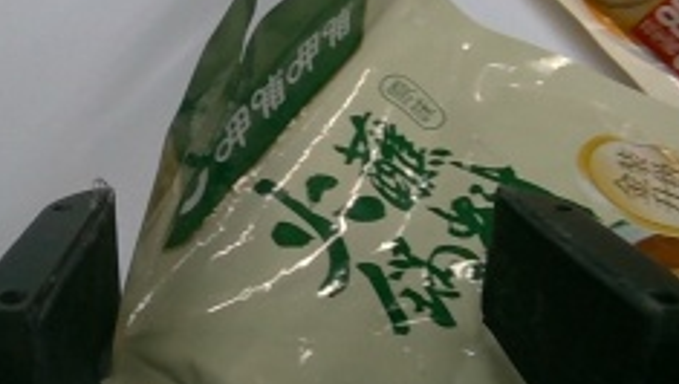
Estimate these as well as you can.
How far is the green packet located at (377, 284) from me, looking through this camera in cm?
13.2 cm or so.

